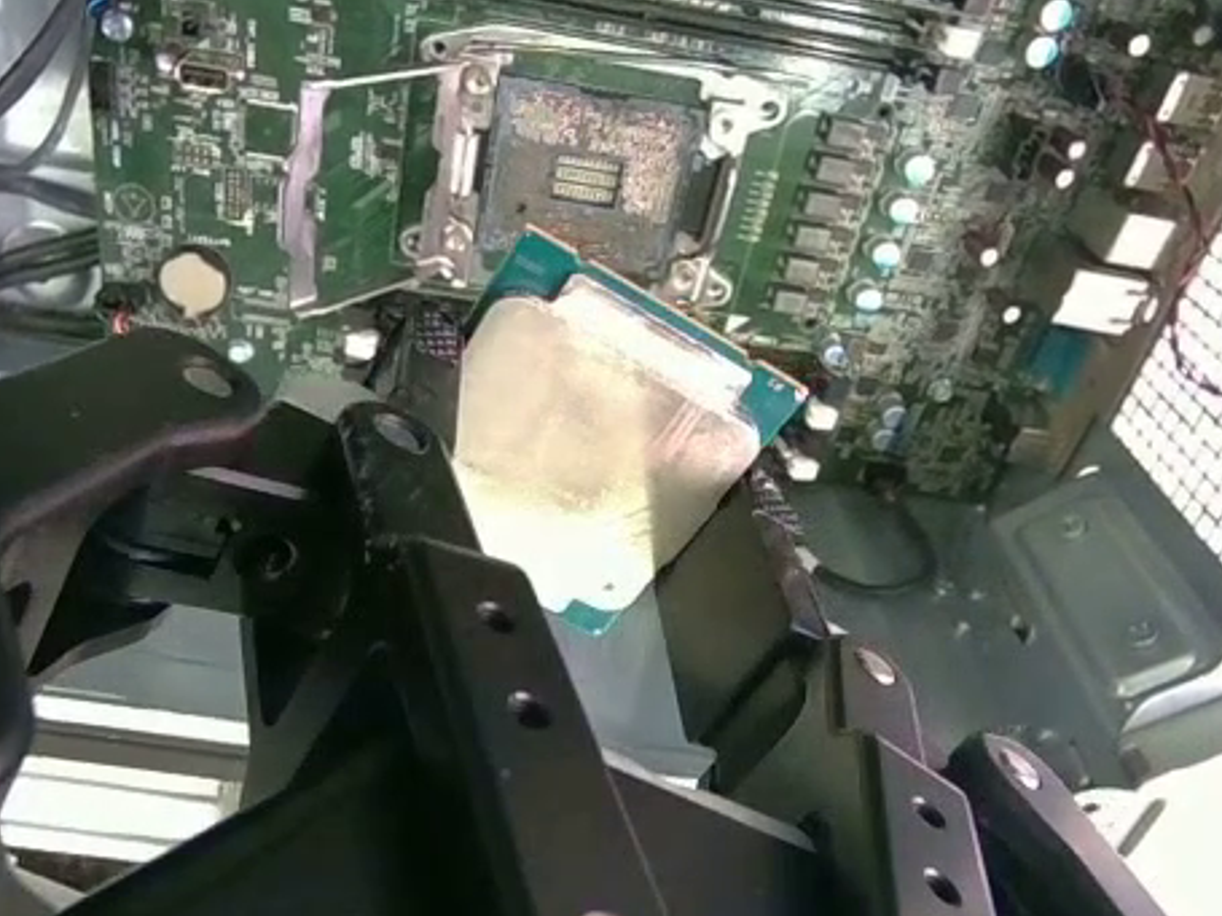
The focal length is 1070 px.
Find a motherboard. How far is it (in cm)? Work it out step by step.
Position in the image: (823, 100)
Opposite edges: (100, 182), (1175, 182)
Apparent size = 1175 - 100 = 1075 px
Real size ≈ 30.5 cm
Depth = focal length * real size / apparent size = 1070 * 30.5 / 1075 = 30.4 cm
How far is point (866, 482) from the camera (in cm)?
36.9
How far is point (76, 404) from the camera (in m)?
0.09
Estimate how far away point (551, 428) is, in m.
0.14
